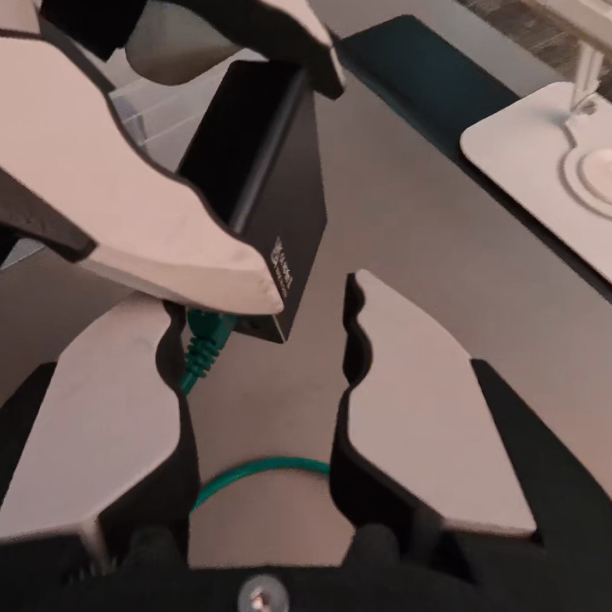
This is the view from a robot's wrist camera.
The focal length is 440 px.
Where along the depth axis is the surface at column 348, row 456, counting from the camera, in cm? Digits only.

7.3

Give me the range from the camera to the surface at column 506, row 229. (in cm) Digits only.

36.6

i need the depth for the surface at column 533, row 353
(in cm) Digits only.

32.0

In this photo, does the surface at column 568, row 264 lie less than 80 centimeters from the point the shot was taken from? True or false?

true

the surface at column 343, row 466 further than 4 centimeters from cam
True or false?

true

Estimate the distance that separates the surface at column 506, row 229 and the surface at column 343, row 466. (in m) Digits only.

0.341

